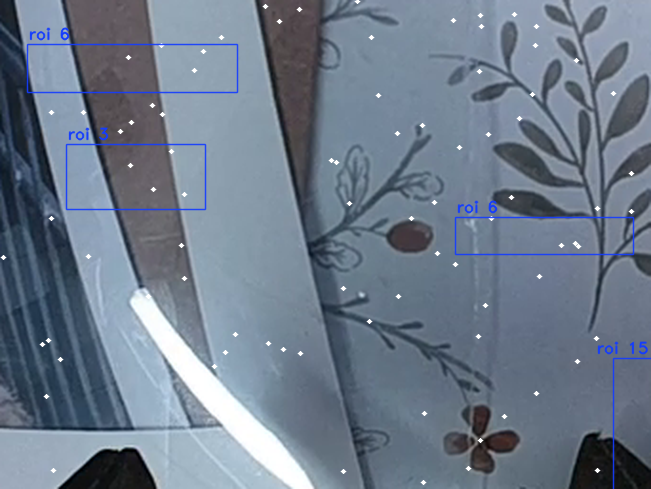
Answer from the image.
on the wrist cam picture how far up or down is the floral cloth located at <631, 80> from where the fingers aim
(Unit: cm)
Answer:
5.6 up
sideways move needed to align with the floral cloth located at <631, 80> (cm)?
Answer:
4.5 right
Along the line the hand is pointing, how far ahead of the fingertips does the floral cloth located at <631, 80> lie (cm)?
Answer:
3.2
